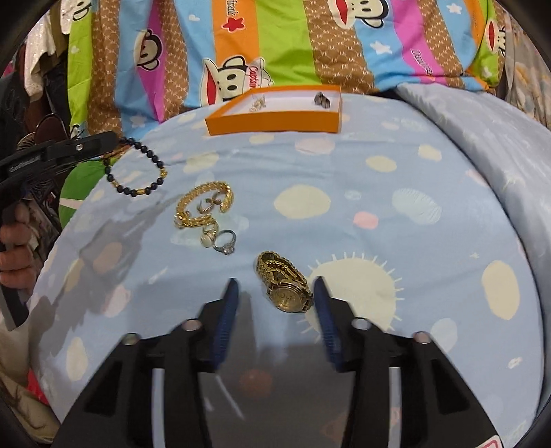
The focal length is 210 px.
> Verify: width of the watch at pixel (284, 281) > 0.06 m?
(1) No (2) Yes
1
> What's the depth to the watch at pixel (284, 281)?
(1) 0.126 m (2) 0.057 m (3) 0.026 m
1
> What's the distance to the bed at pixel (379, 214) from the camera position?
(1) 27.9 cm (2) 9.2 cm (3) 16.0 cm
3
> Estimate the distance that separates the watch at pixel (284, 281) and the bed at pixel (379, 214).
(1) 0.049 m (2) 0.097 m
2
